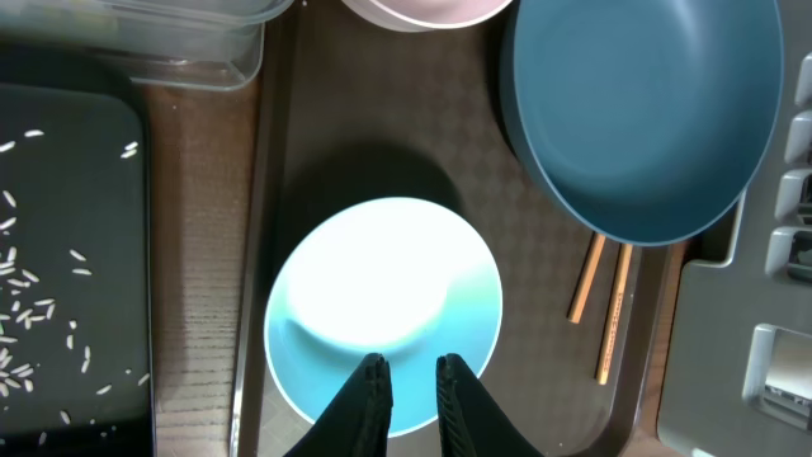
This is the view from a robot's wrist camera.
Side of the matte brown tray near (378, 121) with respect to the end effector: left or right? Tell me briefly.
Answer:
From what I can see, left.
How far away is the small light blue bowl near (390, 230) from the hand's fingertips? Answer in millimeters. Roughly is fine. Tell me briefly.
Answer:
About 137 mm.
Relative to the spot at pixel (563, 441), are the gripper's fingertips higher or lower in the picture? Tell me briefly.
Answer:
In the picture, the gripper's fingertips appear higher than the spot at pixel (563, 441).
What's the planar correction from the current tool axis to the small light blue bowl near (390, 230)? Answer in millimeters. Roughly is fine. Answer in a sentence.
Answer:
It's 10 mm left and 29 mm down.
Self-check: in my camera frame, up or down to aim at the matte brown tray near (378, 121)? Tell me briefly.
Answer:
Up, as the camera sees it.
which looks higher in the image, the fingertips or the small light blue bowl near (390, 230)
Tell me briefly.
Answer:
In the image, the small light blue bowl near (390, 230) appears higher than the fingertips.
